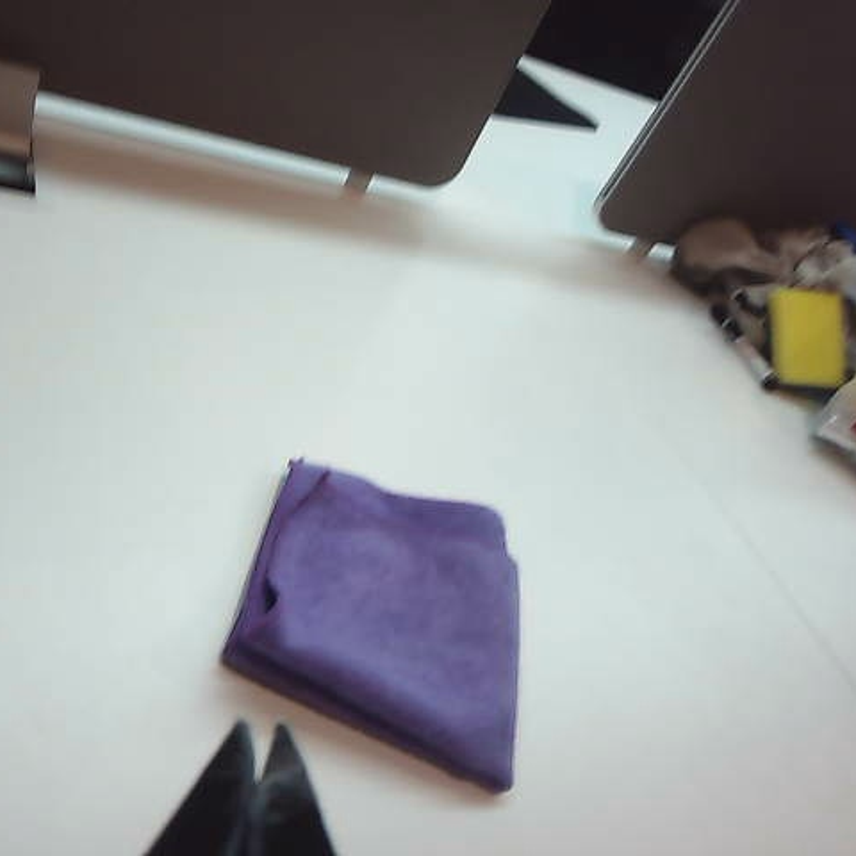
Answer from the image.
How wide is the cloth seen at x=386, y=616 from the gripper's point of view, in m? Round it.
About 0.15 m.

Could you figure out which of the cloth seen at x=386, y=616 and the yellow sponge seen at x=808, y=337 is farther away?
The yellow sponge.

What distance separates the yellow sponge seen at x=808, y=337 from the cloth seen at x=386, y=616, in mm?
About 676 mm.

